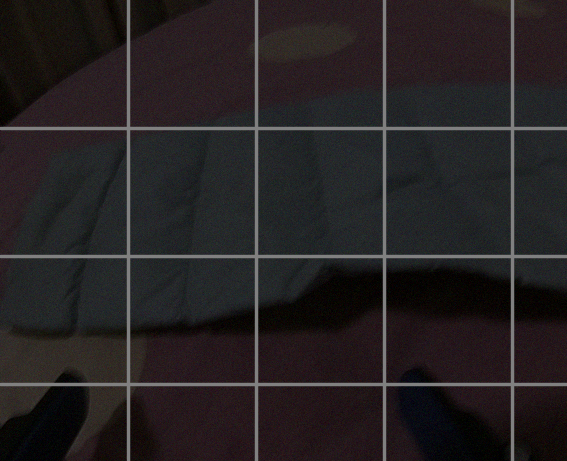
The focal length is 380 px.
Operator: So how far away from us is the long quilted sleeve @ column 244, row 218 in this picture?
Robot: 14.2 cm.
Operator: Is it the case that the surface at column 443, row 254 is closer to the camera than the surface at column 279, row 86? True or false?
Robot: True.
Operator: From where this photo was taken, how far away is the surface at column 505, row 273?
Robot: 8.7 cm.
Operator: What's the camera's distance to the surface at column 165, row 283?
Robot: 12.8 cm.
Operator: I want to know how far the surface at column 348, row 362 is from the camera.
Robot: 10.6 cm.
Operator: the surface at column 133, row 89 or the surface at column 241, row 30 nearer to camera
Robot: The surface at column 133, row 89.
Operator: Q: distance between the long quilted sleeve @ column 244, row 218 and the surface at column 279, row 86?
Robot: 15.0 cm.
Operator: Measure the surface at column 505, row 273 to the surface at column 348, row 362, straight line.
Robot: 5.2 cm.
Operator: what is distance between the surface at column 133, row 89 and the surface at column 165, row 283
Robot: 27.4 cm.
